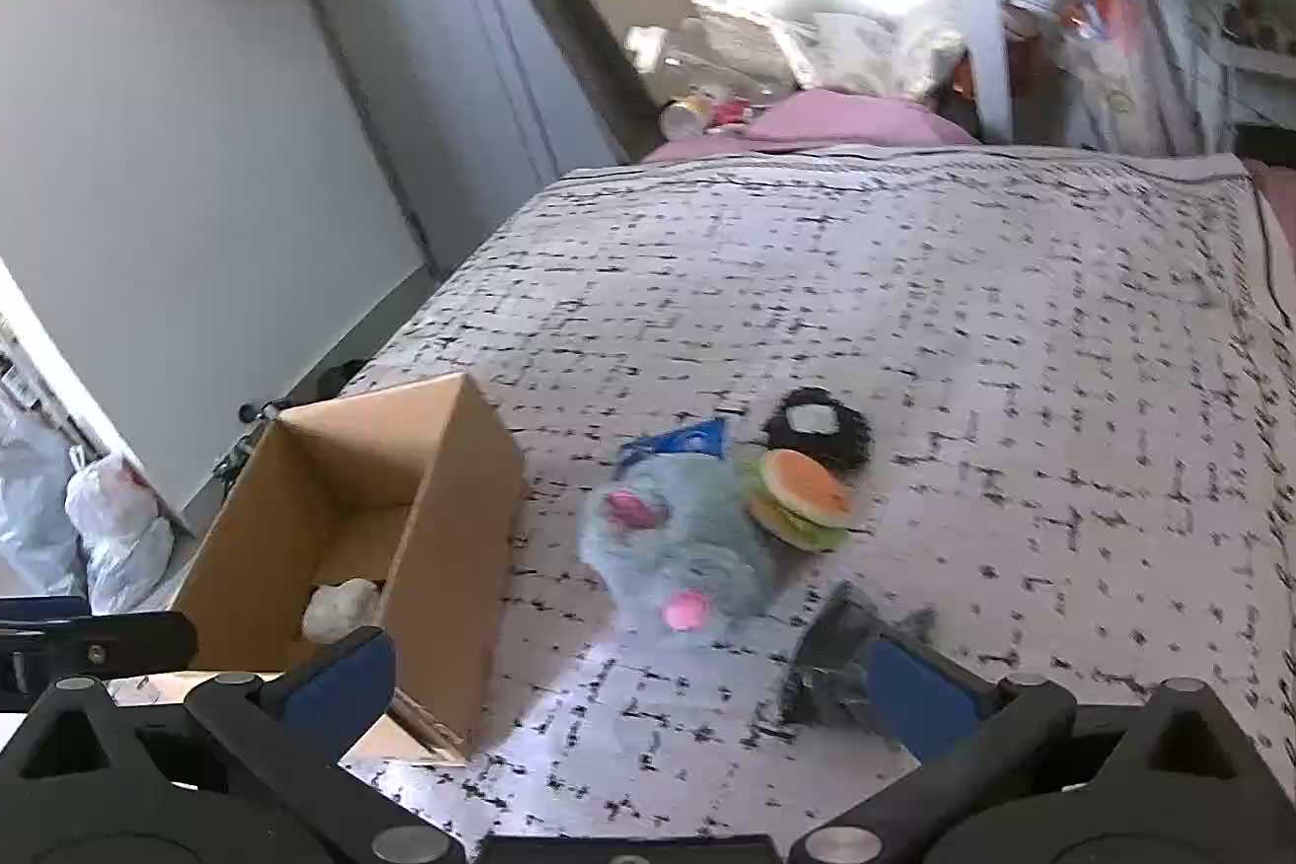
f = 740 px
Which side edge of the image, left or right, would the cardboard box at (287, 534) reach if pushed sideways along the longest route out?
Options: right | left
right
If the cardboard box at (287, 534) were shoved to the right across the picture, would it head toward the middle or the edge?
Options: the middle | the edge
the middle
